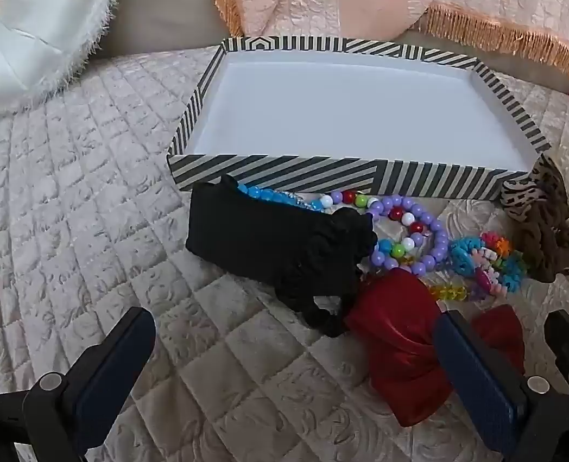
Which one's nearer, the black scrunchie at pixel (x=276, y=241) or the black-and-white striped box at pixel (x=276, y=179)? the black scrunchie
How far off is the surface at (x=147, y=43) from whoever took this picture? 48.4 cm
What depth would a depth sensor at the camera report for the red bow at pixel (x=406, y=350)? 14.7 cm
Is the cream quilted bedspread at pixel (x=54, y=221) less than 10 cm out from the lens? no
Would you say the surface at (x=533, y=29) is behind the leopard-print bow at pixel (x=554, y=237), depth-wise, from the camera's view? yes
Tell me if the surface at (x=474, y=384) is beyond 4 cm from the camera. yes
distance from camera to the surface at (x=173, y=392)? 15.6 cm
